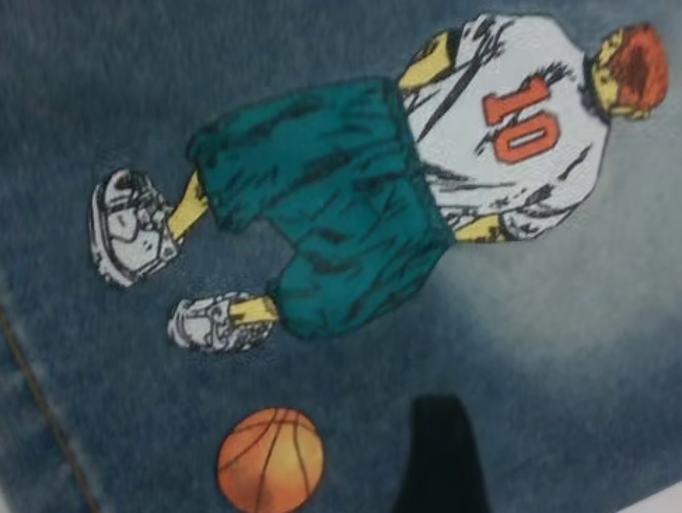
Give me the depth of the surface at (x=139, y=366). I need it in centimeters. Around 17.1 cm
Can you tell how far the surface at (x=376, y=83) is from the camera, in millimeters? Around 178 mm
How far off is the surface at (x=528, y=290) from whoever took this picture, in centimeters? Around 19.5 cm
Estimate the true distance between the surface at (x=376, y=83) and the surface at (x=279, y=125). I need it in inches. Around 0.9 in
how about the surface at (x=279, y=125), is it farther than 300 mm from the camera Nope
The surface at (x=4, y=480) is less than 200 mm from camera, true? Yep
